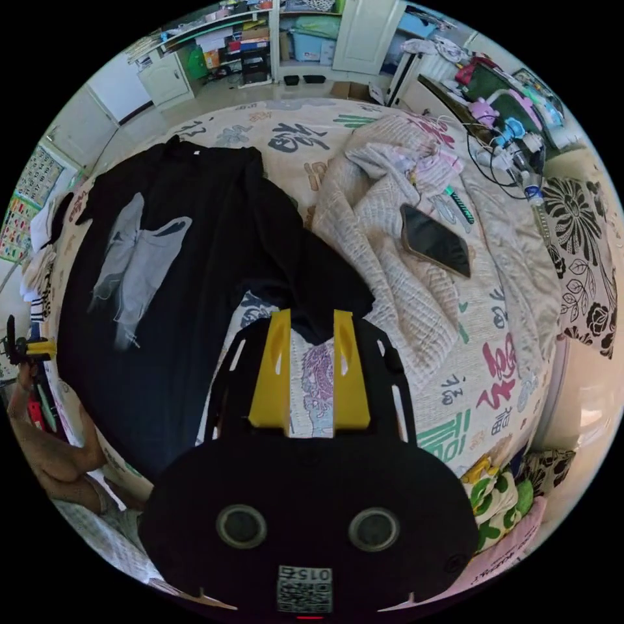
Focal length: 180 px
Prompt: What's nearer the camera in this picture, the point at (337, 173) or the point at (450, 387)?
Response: point at (337, 173)

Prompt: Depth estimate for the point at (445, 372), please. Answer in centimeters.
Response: 24.6

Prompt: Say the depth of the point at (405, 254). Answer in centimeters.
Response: 22.0

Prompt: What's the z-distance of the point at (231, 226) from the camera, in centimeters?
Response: 21.0

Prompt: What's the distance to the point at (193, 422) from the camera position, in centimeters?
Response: 20.6

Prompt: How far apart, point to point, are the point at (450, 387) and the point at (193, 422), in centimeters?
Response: 41.2

